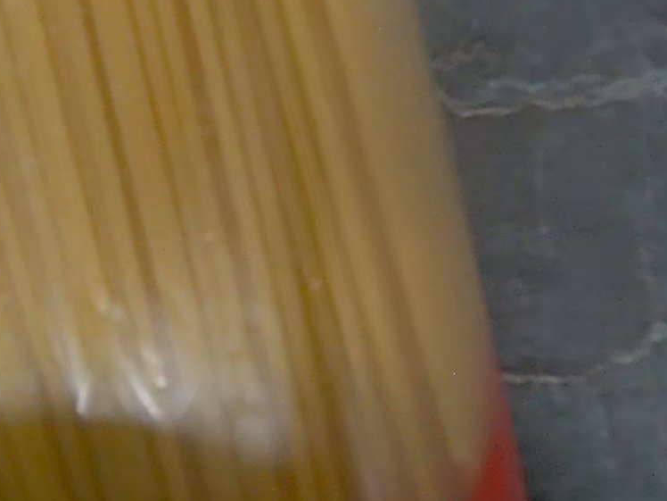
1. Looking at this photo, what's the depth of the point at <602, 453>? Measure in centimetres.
10.4 centimetres.
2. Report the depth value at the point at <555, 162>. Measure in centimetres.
9.6 centimetres.
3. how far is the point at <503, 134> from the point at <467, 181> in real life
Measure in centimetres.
0.8 centimetres.
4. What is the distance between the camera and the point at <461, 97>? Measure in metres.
0.093 metres.
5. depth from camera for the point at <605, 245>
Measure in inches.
3.9 inches.
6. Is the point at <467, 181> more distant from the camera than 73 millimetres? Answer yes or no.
Yes.
